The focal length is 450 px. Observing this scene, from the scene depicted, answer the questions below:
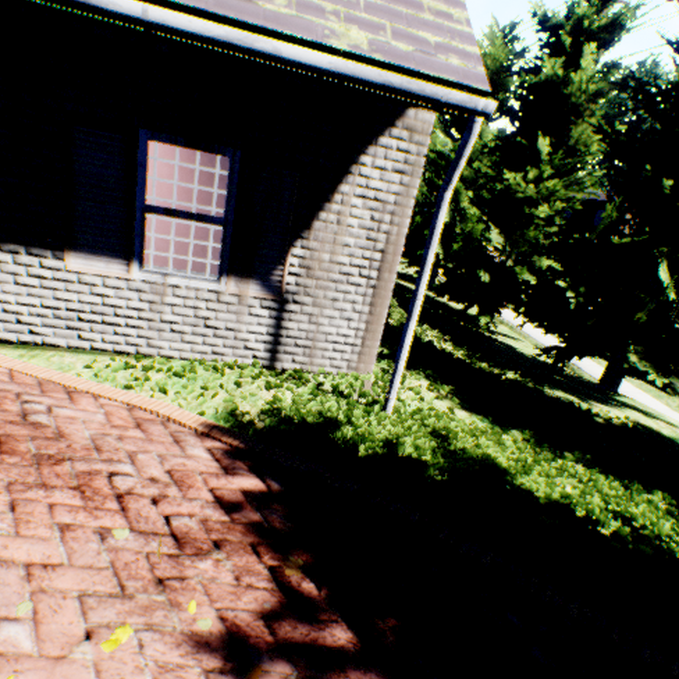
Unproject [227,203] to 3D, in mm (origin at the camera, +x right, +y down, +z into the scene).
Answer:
(-1260, -1530, 5037)

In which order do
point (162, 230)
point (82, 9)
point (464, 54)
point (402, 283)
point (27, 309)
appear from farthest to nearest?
point (402, 283)
point (162, 230)
point (27, 309)
point (464, 54)
point (82, 9)

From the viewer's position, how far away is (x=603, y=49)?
480 inches

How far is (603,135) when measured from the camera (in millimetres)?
9302

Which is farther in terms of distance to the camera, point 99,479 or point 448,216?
point 448,216

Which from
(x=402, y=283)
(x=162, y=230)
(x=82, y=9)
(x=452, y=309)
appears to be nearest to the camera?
(x=82, y=9)

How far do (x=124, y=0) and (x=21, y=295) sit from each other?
340 centimetres

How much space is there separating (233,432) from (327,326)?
6.99 ft

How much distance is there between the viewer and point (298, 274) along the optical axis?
5484 millimetres

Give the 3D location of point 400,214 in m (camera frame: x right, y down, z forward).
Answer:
(0.74, -1.52, 5.42)

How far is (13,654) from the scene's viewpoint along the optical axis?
2126 mm

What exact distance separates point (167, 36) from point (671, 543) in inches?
254

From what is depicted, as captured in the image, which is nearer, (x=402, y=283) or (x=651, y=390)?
(x=651, y=390)

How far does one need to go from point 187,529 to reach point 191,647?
835 mm

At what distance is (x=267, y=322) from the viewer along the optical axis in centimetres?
565

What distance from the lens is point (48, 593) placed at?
2.44 meters

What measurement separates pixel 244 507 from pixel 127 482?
0.91 metres

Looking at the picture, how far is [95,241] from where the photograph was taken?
494cm

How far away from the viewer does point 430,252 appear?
4.47 metres

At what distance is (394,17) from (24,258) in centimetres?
452

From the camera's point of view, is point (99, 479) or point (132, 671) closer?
point (132, 671)

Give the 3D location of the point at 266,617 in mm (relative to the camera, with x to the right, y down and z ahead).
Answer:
(-411, 1564, 2509)

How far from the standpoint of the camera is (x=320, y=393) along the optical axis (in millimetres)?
5462
